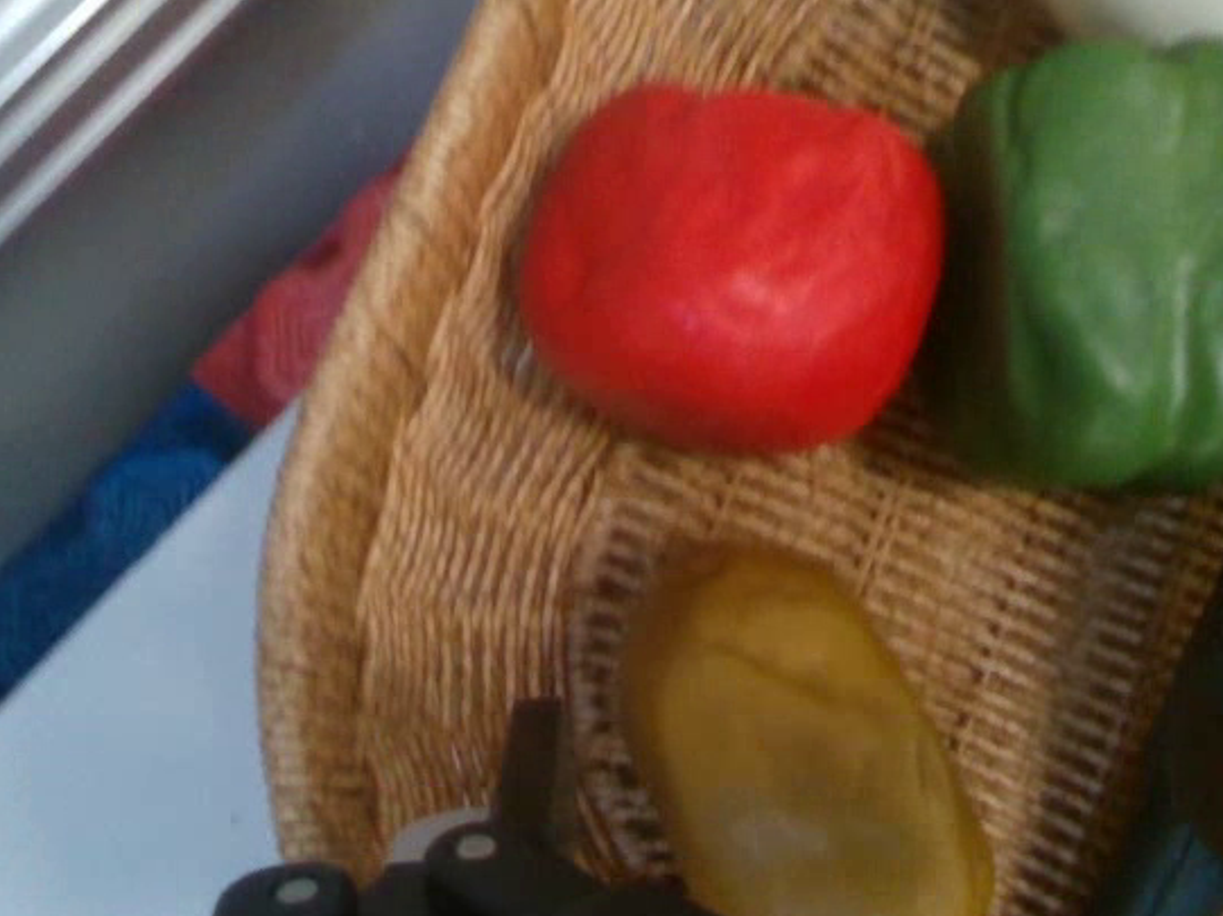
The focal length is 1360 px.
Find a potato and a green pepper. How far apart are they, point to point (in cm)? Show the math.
Potato: at (805, 747), depth ≈ 21.6 cm
Green pepper: at (1142, 261), depth ≈ 23.1 cm
Gap across the image ≈ 9.8 cm
Depth gap = 23.1 - 21.6 = 1.5 cm
Straight-line distance = sqrt(gap across the image^2 + depth gap^2) = sqrt(9.8^2 + 1.5^2) = 9.9 cm
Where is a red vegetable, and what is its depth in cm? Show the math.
Location: (729, 261)
Edge pixels: (529, 226), (927, 312)
Apparent size = sqrt((927 - 529)^2 + (312 - 226)^2) = 407 px
Real size ≈ 7.4 cm
Distance from the camera = focal length * real size / apparent size = 1360 * 7.4 / 407 = 24.7 cm
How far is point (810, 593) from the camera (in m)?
0.23
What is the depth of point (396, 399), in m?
0.24
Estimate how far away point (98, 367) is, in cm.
52.2
